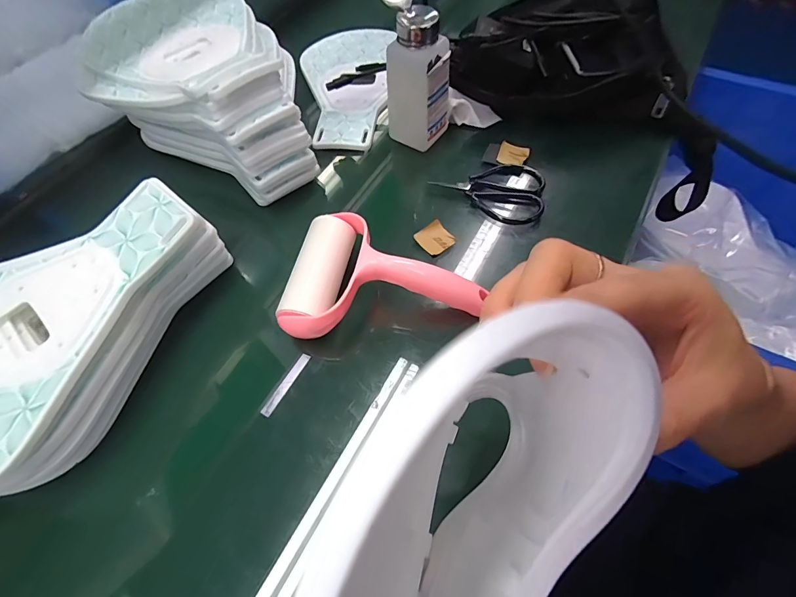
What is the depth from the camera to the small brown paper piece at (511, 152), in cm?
44.2
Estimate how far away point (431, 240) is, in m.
0.38
